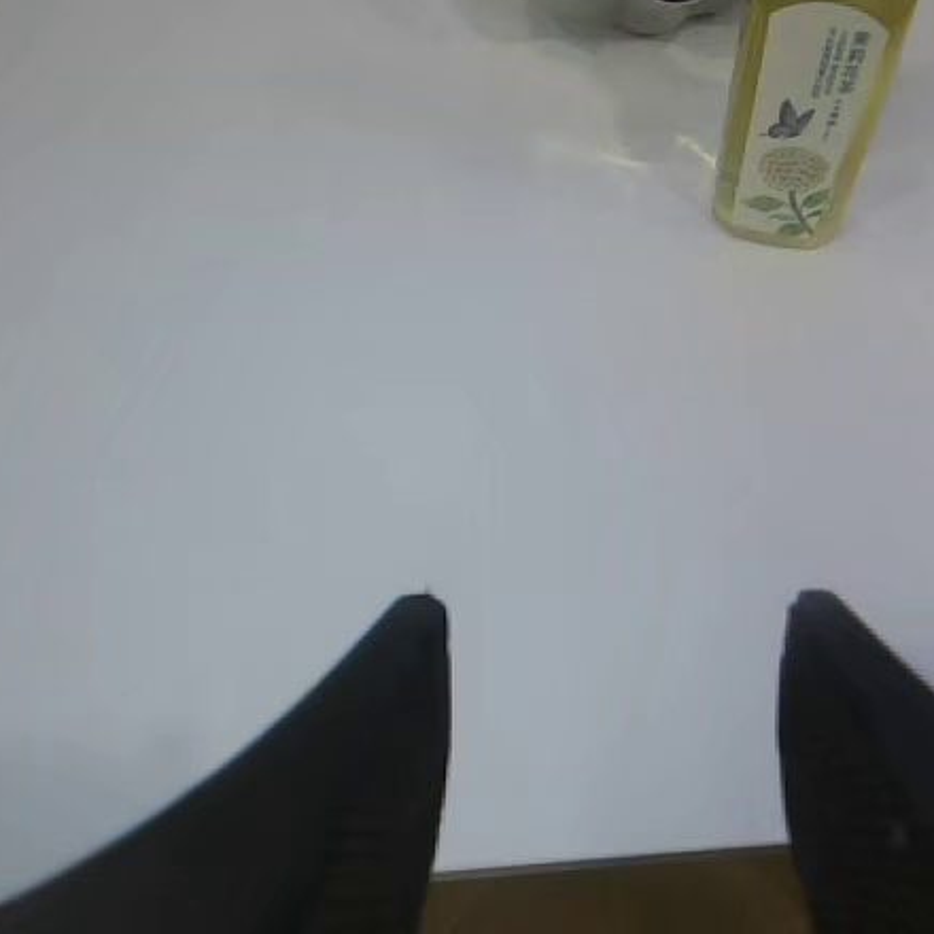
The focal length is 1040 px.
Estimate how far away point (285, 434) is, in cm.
39.9
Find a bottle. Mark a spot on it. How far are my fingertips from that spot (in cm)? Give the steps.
Where the fingertips would meet: at (616, 665), depth ≈ 12.0 cm
Bottle: at (814, 77), depth ≈ 38.3 cm
Ahead = object depth - fingertip depth = 38.3 - 12.0 = 26.3 cm
Right of the fingertips ≈ 7.7 cm
Down from the fingertips ≈ -14.6 cm
Straight-line distance = √(ahead² + right² + down²) = √(26.3² + 7.7² + (-14.6)²) = 31.1 cm
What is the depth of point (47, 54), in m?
0.513
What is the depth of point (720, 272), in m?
0.459
